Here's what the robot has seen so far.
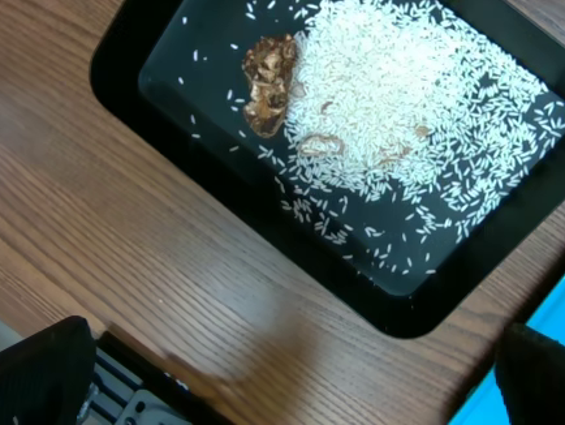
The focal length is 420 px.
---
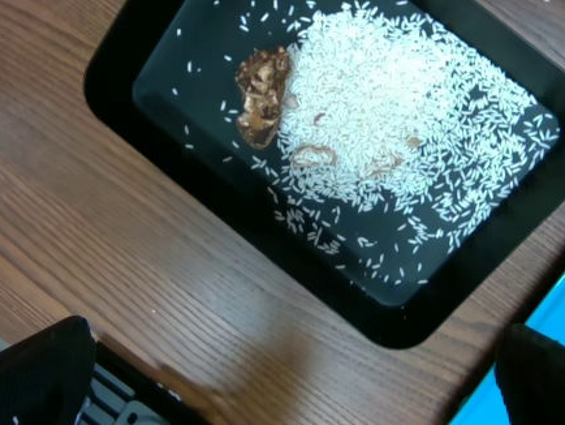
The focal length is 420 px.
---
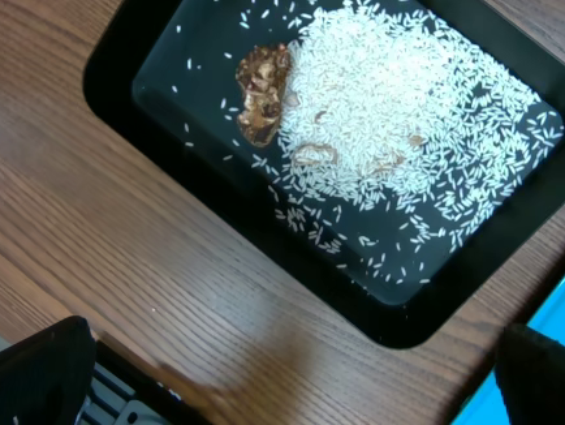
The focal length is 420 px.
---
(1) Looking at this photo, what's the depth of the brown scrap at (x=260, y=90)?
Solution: 0.258 m
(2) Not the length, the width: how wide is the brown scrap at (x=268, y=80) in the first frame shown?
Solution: 0.026 m
